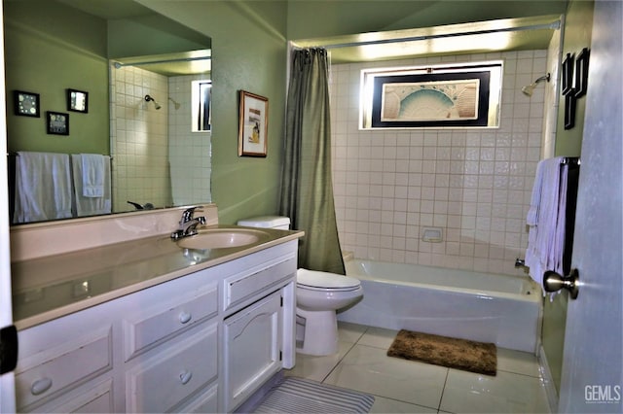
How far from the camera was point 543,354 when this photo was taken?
8.59 feet

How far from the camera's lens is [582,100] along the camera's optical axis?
2.01m

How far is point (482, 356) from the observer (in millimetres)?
2758

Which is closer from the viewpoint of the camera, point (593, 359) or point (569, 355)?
point (593, 359)

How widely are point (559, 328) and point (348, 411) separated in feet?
3.70

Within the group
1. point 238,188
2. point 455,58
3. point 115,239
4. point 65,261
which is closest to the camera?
point 65,261

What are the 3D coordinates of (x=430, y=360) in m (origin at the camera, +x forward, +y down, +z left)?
(2.71, 0.95, -0.74)

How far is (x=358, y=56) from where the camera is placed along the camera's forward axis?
11.9ft

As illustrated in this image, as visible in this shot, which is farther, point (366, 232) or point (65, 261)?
point (366, 232)

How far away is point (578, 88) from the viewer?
2.01m

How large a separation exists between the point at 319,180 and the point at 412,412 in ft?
5.42

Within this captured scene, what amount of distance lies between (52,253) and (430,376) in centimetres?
205

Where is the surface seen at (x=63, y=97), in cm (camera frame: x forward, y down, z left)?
(166, -42, 95)

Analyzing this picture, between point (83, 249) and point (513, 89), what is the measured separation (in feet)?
10.5

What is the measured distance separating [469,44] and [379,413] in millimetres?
2582

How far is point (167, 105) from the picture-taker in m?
2.24

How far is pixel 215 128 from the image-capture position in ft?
8.38

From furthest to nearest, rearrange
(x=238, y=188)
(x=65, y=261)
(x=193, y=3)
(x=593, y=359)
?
(x=238, y=188), (x=193, y=3), (x=65, y=261), (x=593, y=359)

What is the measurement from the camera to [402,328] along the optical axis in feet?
10.4

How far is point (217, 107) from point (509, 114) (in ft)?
7.57

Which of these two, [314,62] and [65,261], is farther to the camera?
[314,62]

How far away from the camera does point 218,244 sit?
227 centimetres

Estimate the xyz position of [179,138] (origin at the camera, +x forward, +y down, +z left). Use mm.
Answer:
(2348, -371, 712)
